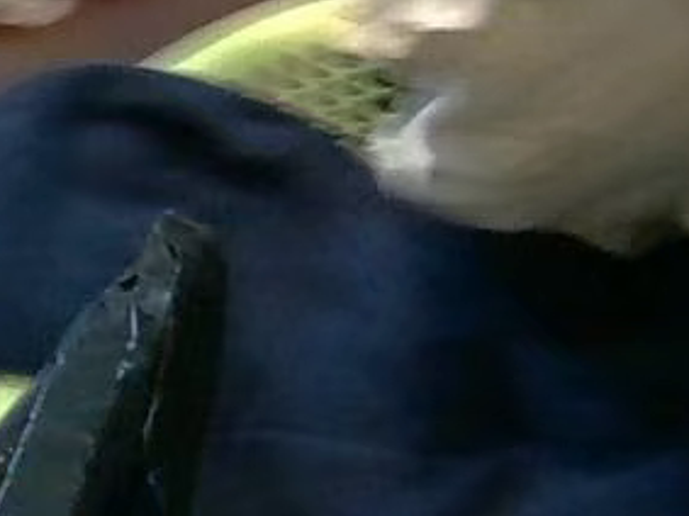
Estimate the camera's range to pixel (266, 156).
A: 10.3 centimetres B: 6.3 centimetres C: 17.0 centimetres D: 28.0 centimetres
D
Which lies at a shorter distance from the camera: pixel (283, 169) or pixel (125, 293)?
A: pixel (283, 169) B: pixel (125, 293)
B
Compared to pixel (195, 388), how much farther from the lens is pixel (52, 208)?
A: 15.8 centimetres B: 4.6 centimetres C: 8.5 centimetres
A
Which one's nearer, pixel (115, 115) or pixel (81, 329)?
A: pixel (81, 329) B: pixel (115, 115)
A
